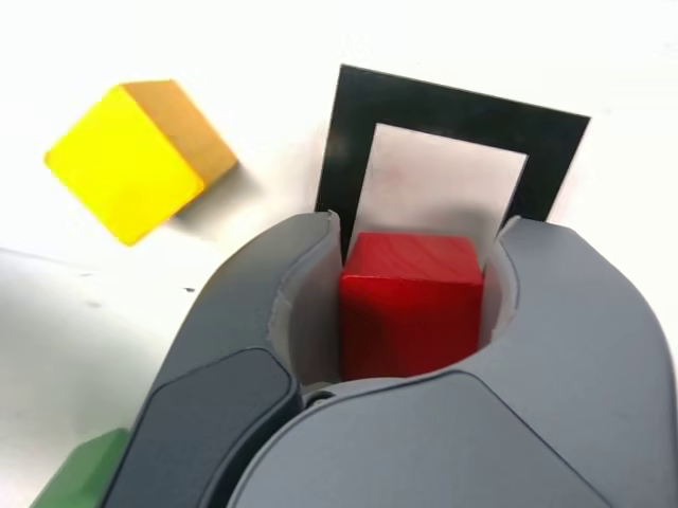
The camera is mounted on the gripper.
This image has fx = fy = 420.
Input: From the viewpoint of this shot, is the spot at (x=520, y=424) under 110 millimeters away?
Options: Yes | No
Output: Yes
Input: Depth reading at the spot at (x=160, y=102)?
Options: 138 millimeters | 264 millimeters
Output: 138 millimeters
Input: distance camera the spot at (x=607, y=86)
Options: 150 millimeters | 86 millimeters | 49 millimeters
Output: 150 millimeters
